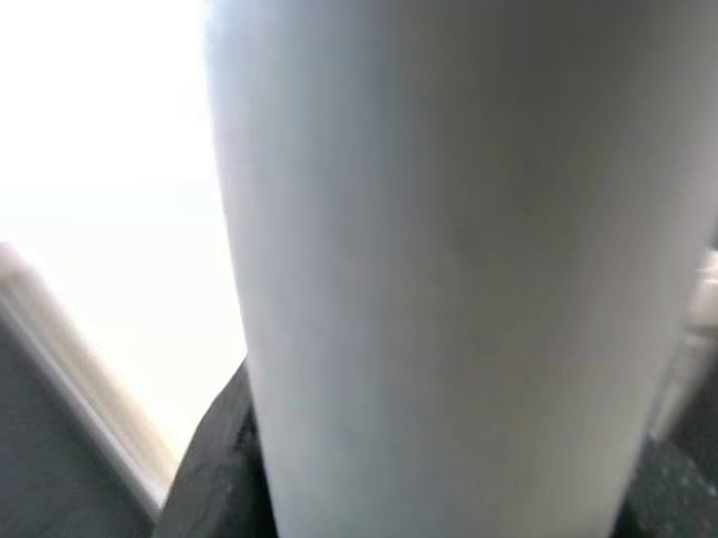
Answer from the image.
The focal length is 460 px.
Q: Would the leg at (449, 269) be more than 1.8 centimetres from the camera in this shot? (Y/N)
A: Y
Q: Can you tell how far the spot at (620, 103) is from the camera? Measure in centimetres. Leave out the unit.
A: 3.9
Q: Depth of the spot at (385, 194) from the viewer? Measure in centimetres. Leave out the unit.
A: 4.2
Q: How far back from the lens is the spot at (344, 384)? Measure in centimetres. Leave out the unit.
A: 5.2
Q: Range to the spot at (566, 349)? Measure in centimetres. Leave out the unit.
A: 4.8
